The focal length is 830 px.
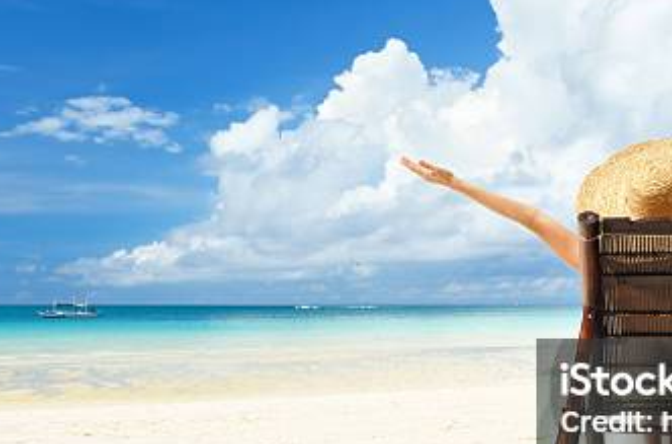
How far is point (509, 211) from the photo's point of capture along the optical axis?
462 centimetres

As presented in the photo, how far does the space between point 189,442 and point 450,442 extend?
278cm

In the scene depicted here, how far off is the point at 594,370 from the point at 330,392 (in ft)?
36.0

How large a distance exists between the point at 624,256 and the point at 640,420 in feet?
2.82

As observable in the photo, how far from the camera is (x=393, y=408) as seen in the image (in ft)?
37.2

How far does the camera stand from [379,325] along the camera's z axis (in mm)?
52963

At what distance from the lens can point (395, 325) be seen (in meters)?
52.9

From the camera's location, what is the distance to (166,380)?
17.6 meters

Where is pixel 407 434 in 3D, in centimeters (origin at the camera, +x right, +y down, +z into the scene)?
(79, 234, 897)

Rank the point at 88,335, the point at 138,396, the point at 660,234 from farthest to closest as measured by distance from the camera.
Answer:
1. the point at 88,335
2. the point at 138,396
3. the point at 660,234

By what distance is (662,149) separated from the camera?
194 inches

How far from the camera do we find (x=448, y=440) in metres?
8.50

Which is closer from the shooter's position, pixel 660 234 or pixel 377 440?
pixel 660 234

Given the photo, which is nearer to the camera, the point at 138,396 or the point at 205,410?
the point at 205,410

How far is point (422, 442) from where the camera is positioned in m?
8.42

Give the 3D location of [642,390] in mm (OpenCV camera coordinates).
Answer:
(1576, 865, 4086)

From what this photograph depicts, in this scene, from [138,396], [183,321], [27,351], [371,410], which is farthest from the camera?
[183,321]

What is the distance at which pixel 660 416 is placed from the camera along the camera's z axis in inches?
161

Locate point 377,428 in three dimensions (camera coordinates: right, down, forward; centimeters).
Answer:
(49, 241, 952)

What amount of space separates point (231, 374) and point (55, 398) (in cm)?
470

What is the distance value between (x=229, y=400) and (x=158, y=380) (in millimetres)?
4806

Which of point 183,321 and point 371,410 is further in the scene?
point 183,321

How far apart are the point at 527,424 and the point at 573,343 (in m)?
5.61
